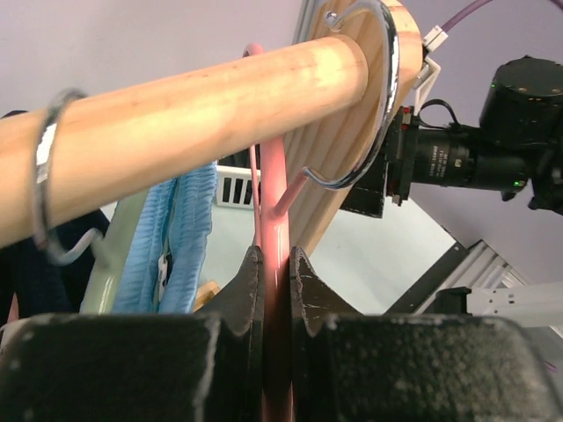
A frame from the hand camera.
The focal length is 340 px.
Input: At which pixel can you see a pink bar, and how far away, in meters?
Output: <275, 211>, 0.132 metres
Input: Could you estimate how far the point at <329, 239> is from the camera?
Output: About 0.780 metres
